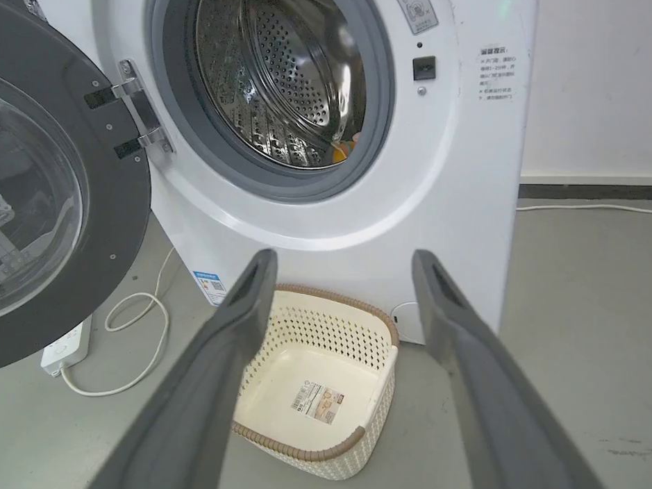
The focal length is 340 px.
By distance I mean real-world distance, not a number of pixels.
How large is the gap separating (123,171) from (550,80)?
0.86 metres

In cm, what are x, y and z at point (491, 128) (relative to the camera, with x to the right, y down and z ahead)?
(16.6, -11.7, 33.3)

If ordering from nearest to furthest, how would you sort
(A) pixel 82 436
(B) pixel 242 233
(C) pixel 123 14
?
(C) pixel 123 14, (B) pixel 242 233, (A) pixel 82 436

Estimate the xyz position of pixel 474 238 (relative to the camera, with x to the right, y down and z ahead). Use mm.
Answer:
(187, -8, 422)

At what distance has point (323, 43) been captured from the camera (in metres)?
0.72

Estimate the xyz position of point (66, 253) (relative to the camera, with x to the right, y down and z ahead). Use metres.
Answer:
(-0.362, 0.012, 0.474)

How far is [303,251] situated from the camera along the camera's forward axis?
0.56 m

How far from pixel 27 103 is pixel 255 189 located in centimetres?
29.5

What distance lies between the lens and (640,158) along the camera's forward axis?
738mm

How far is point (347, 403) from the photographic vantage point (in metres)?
0.58

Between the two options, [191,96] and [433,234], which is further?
[191,96]

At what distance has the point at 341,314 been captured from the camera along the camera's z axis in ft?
1.93

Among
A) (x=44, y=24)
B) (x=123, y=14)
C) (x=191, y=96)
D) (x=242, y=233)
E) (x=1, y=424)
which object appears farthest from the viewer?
(x=1, y=424)

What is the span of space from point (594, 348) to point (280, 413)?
0.55 meters

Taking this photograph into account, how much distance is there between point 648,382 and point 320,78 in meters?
0.84

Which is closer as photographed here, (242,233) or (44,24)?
(44,24)

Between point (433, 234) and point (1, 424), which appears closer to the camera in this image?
point (433, 234)

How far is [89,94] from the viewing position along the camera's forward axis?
44.8 cm

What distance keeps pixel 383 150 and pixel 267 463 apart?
1.659 feet

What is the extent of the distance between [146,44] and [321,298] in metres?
0.45

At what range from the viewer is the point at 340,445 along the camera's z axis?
39.1 cm

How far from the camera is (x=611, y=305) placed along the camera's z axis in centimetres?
60.9

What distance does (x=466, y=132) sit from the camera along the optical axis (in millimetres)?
346
